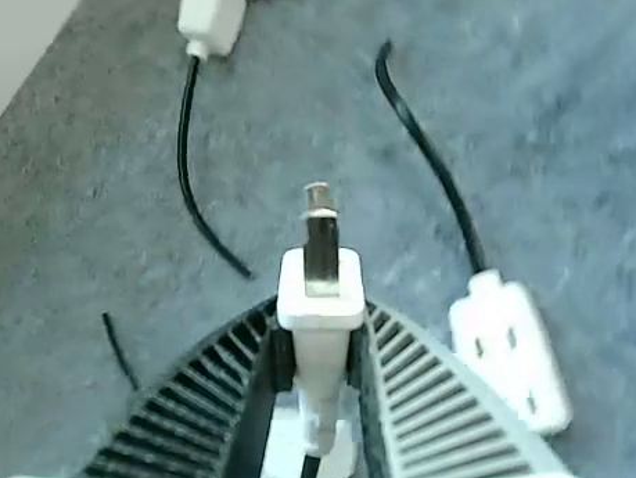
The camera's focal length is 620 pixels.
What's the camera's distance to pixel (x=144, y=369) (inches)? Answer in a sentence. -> It's roughly 12.6 in from the lens.
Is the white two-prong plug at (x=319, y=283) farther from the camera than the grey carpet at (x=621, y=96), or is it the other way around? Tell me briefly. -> Farther: the grey carpet
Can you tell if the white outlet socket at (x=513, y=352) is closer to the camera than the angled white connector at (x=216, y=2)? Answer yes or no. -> yes
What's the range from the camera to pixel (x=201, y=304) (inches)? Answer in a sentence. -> It's about 12.1 in away.
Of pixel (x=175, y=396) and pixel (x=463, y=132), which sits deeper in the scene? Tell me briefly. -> Probably pixel (x=463, y=132).
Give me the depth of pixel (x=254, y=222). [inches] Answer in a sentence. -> The camera is 11.8 in from pixel (x=254, y=222).
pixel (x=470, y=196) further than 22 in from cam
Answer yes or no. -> no
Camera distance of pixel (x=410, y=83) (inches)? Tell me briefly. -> About 10.7 in from the camera.
